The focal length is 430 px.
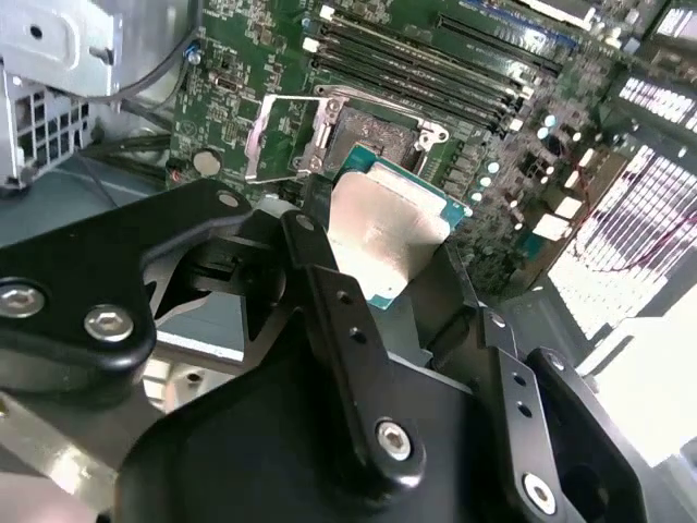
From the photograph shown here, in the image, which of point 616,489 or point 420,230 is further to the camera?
point 420,230

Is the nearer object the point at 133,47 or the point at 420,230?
the point at 420,230

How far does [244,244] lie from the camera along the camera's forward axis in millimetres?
101

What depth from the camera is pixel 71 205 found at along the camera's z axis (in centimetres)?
30.4

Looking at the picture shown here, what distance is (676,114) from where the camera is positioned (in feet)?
0.773

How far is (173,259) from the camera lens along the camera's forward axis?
0.088 m

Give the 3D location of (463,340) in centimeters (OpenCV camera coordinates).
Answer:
(3.2, 2.2, 11.9)

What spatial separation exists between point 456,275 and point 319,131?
0.205 meters

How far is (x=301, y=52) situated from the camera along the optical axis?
0.946 ft

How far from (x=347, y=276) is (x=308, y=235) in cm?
1.8

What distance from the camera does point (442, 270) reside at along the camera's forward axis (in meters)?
0.145

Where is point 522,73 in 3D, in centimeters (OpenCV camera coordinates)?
(11.9, -12.6, 29.0)

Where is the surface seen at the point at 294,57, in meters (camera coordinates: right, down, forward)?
(-0.035, -0.136, 0.290)

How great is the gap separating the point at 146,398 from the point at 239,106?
0.280m

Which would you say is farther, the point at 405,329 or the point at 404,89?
the point at 405,329

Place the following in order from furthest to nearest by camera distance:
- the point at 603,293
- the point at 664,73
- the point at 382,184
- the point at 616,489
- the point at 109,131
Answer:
the point at 109,131 → the point at 603,293 → the point at 664,73 → the point at 382,184 → the point at 616,489

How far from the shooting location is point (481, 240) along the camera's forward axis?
1.201 feet

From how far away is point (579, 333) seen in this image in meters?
0.281

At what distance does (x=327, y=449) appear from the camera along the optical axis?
0.063 m

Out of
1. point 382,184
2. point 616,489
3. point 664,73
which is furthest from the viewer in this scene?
point 664,73

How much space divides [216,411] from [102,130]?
350 mm

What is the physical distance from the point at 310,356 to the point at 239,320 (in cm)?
19.4

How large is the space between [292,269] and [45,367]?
4.9cm
